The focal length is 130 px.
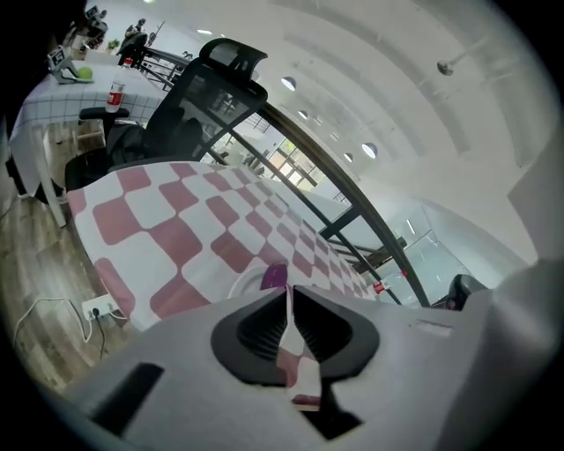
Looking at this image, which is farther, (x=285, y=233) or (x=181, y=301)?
(x=285, y=233)

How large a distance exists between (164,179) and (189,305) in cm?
27.1

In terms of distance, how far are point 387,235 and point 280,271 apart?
2.402 feet

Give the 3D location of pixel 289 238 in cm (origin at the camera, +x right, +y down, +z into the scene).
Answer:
(2.3, 4.9, 45.1)

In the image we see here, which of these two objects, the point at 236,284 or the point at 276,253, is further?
the point at 276,253

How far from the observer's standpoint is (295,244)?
17.82 inches

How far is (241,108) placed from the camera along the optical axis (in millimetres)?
434

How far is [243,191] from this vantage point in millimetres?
435

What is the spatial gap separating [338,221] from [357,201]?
150mm

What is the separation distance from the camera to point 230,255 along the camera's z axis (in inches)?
9.84

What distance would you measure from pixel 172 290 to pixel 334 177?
68.6cm

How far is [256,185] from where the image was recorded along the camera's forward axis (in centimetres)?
52.9

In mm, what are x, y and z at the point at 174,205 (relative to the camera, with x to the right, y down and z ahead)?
(-216, -36, 221)

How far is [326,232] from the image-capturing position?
748mm

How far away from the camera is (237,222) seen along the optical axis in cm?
32.2

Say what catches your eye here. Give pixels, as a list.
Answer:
- red-banded container (115, 94)

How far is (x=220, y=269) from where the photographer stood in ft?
0.704

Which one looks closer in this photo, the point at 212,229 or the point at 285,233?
the point at 212,229
